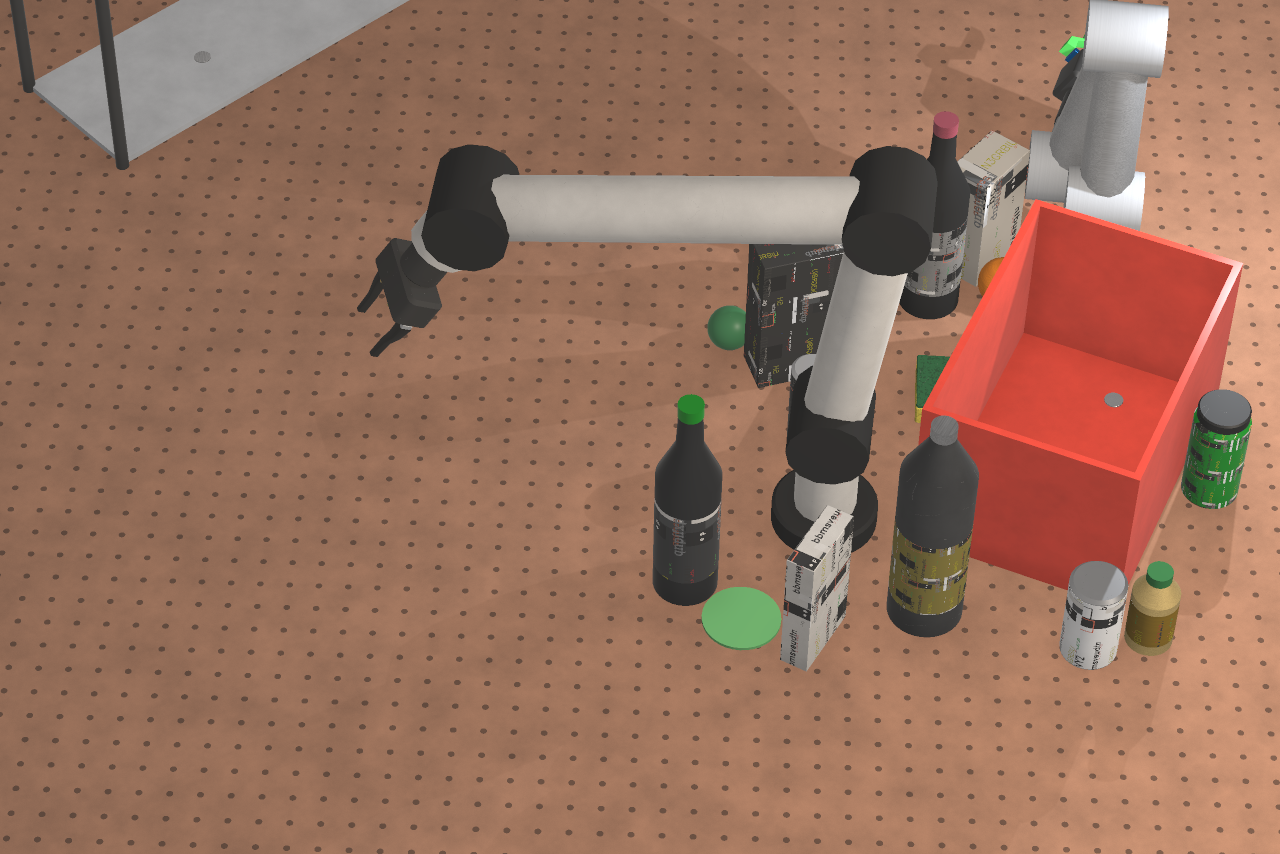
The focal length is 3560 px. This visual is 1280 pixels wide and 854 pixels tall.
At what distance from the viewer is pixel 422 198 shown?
15.021ft

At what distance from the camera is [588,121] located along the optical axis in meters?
4.682

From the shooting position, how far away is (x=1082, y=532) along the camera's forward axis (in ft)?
13.337

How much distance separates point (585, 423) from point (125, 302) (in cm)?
60.9

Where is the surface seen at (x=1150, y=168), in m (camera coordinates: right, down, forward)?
(0.664, -0.336, 4.635)

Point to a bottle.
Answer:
[687, 512]

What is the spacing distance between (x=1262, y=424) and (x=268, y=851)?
1330 millimetres

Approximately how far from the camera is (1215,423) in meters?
4.129

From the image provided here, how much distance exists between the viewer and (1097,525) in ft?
13.275

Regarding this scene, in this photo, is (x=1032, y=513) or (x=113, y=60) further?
(x=113, y=60)

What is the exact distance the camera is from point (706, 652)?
160.40 inches

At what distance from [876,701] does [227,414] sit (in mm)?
882

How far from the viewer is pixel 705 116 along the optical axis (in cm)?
469.2

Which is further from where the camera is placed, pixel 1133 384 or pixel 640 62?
pixel 640 62

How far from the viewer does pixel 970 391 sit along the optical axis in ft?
13.853

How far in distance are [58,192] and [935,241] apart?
3.723ft

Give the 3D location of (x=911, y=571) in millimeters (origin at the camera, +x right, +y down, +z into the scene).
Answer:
(306, 163, 4019)
